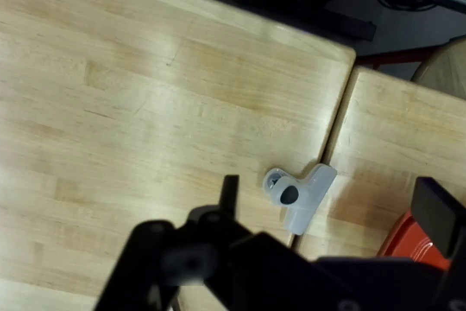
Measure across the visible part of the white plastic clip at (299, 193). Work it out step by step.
Physical size ≈ 6.9 cm
Opposite edges: (265, 175), (319, 204)
Size in pixels = sqrt((319 - 265)^2 + (204 - 175)^2) = 61 px
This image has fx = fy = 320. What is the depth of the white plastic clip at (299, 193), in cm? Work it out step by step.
Distance = focal length * physical size / size in pixels = 320 * 6.9 / 61 = 36.2 cm
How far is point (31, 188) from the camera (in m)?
0.35
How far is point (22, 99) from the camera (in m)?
0.34
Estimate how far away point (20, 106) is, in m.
0.34
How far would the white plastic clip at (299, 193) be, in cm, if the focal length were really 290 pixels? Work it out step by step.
Distance = focal length * physical size / size in pixels = 290 * 6.9 / 61 = 32.8 cm
